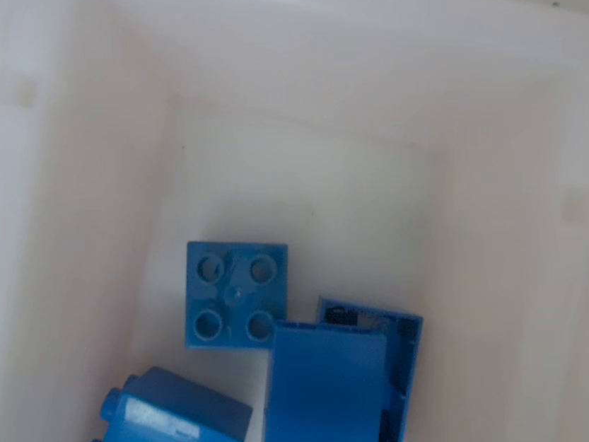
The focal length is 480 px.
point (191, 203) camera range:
17.3cm
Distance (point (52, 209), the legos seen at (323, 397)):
8.7cm
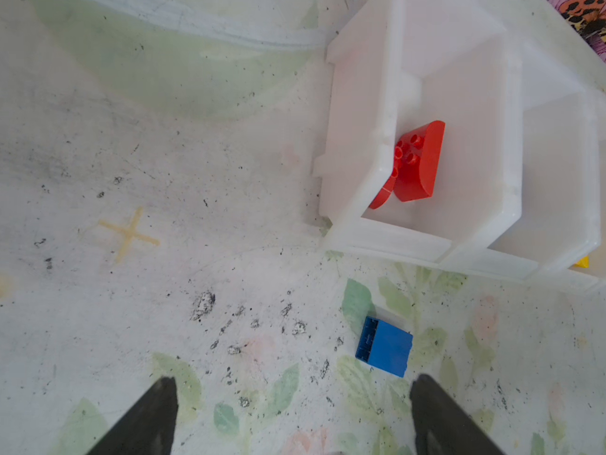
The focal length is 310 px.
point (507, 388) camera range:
32.7cm
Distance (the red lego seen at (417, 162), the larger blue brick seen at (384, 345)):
13.3cm
